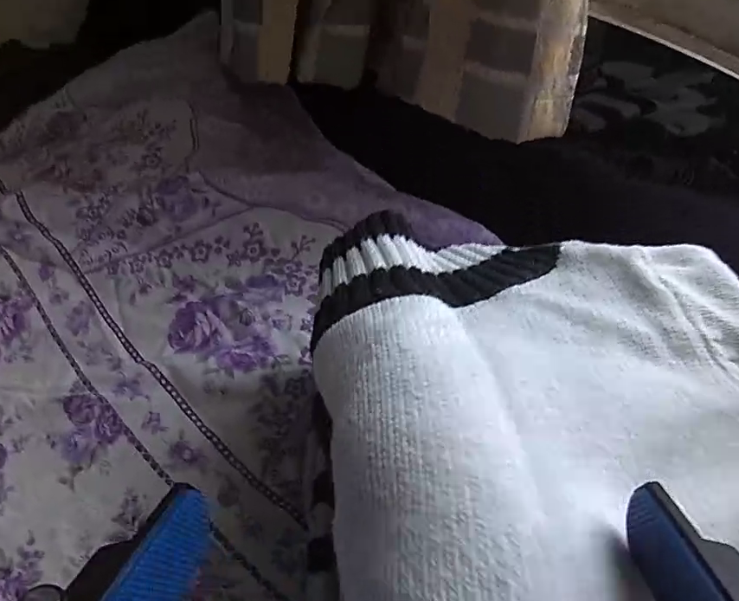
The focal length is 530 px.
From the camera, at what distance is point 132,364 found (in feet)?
0.886

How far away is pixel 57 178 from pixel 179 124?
98 mm

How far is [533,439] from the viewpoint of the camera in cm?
12.0

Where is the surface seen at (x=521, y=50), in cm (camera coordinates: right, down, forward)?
(8.3, -14.4, 27.3)

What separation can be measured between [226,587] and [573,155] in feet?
1.455

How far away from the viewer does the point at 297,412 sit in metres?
0.269

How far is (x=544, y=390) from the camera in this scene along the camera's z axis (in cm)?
13.4

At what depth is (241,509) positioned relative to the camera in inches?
8.90

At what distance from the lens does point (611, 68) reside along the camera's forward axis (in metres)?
0.416

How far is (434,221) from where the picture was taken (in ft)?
1.241

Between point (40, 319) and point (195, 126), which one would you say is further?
point (195, 126)

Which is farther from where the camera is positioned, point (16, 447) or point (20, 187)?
point (20, 187)

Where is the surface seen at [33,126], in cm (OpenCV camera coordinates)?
(-25.4, -13.5, 33.1)

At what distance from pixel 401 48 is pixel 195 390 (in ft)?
0.846

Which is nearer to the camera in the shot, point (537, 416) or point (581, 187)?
point (537, 416)

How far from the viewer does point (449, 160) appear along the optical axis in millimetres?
445

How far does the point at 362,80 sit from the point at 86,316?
10.12 inches

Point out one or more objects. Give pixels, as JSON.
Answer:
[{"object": "white knit garment", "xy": [510, 469]}]
